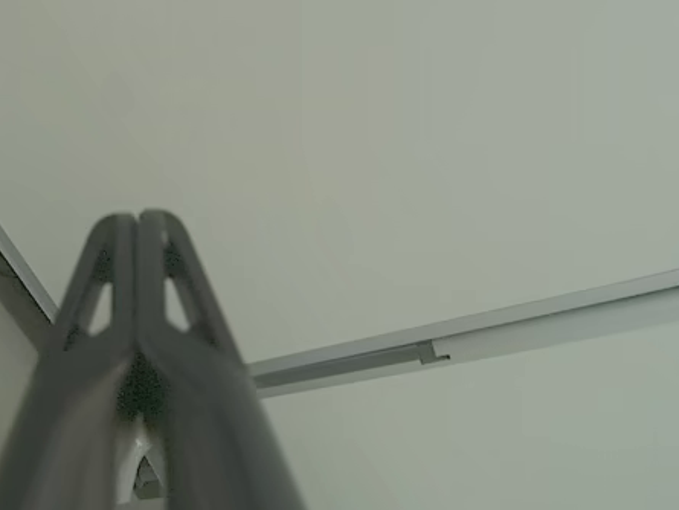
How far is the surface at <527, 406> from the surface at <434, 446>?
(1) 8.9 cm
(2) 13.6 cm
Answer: 2
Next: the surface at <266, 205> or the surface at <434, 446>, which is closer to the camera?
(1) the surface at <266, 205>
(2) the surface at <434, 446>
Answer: 1
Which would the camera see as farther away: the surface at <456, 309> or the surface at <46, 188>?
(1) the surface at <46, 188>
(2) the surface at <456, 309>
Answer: 2
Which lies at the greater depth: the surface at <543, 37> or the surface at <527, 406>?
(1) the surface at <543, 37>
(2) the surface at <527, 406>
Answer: 2
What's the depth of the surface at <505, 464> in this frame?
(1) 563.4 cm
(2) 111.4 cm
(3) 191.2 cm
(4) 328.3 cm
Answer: 2
